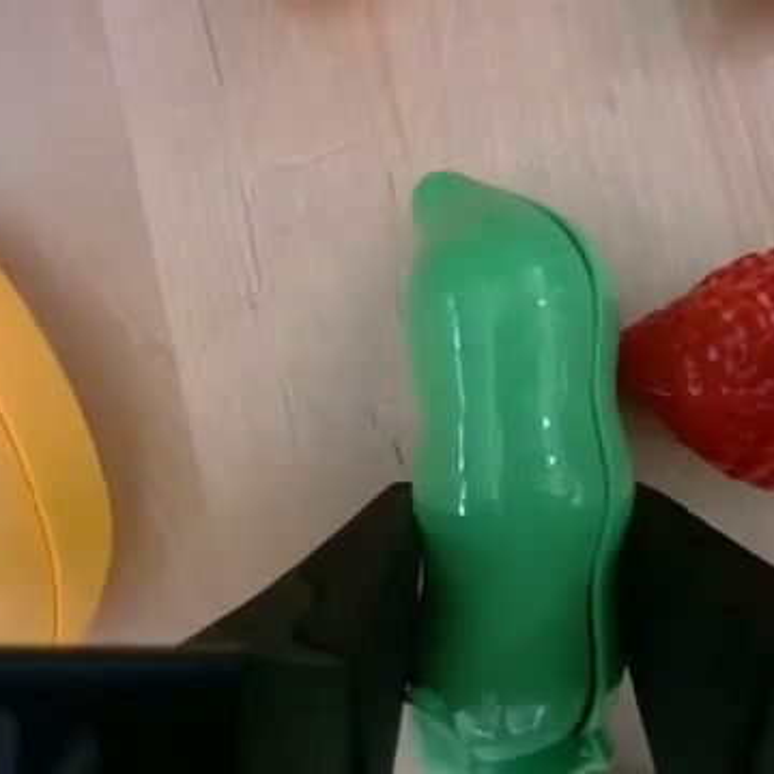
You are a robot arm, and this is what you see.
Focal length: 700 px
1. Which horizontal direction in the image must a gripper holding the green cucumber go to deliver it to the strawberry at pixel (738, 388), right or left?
right
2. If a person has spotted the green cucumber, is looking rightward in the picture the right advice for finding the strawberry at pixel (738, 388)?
yes
